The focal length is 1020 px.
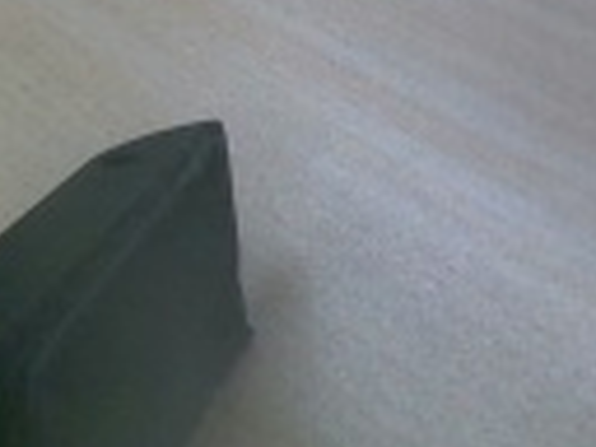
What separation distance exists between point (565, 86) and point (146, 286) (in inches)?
2.16

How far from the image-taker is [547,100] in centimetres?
10.9

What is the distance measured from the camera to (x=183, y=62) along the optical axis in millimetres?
122

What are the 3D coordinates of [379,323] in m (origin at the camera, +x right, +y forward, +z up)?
(0.008, 0.104, -0.010)

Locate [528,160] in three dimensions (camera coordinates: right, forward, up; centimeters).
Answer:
(2.5, 10.7, 0.7)

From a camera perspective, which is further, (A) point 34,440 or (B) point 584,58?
(B) point 584,58

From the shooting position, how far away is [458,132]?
0.362 ft

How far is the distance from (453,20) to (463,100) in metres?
0.01

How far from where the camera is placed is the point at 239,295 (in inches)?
4.17

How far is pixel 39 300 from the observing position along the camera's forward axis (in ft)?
0.22

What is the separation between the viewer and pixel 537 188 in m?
0.11

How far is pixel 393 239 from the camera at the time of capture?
107 millimetres

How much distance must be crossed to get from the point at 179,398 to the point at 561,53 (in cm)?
5.7

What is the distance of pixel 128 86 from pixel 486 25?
0.04m

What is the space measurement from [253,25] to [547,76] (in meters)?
0.04

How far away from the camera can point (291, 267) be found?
4.29 inches

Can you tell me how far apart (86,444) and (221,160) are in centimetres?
2.7

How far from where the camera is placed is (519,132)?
109 millimetres

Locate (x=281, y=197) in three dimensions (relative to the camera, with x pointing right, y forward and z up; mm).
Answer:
(-1, 112, 3)
